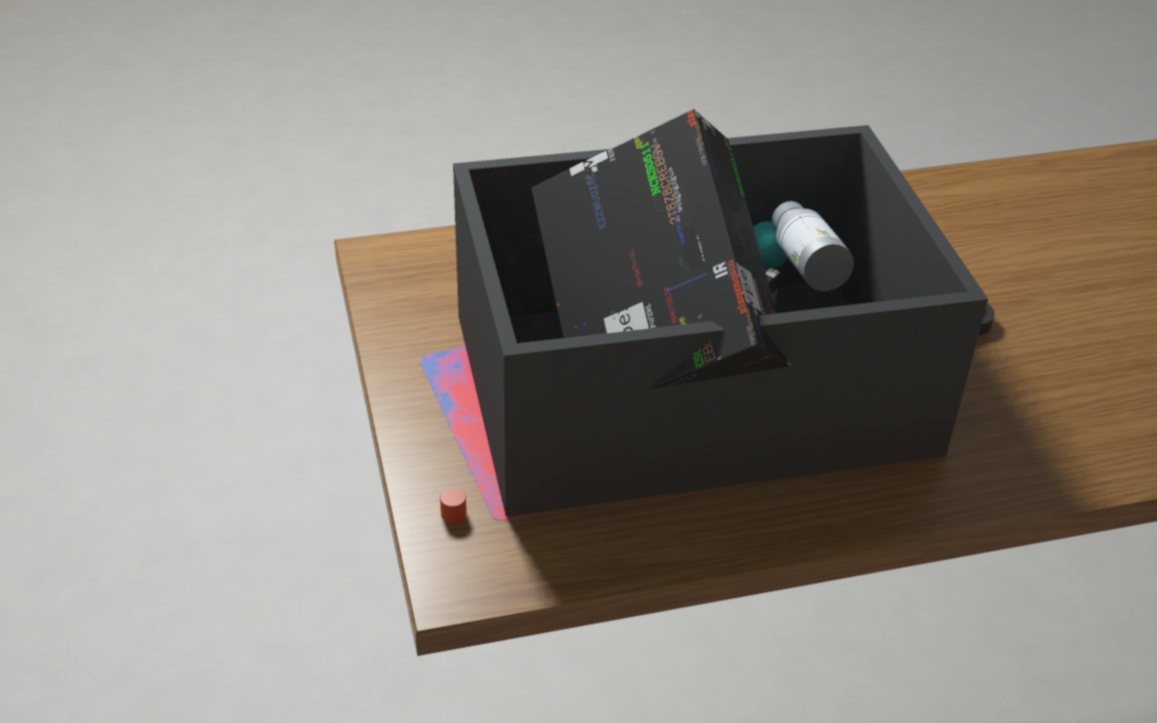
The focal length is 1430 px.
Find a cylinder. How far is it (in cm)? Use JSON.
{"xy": [453, 505], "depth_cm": 113.4}
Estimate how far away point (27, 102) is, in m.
2.974
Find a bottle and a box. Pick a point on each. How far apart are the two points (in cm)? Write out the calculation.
Bottle: pixel (812, 247), depth ≈ 119.0 cm
Box: pixel (661, 248), depth ≈ 111.8 cm
Difference in the image plane ≈ 13.0 cm
Depth difference = 119.0 - 111.8 = 7.2 cm
Straight-line distance = √(difference in the image plane² + depth difference²) = √(13.0² + 7.2²) = 14.9 cm
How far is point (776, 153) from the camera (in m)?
1.286
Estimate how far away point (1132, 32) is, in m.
3.339
